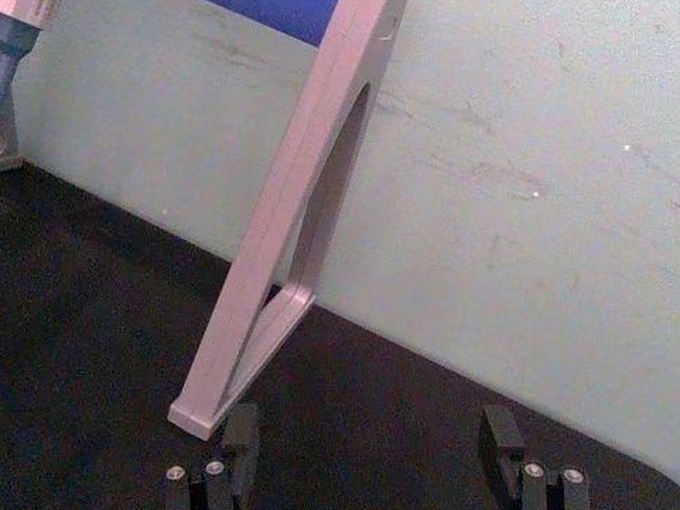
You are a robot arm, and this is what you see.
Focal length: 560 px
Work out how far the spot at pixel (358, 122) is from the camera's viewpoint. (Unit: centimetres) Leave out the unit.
31.3
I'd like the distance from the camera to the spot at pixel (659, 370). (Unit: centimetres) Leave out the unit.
41.0
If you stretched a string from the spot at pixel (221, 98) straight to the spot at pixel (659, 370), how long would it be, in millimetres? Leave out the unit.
387
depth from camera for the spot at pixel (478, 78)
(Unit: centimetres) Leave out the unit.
36.6
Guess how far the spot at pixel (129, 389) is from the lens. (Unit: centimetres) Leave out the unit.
31.6
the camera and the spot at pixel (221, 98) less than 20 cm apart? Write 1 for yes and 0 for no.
0
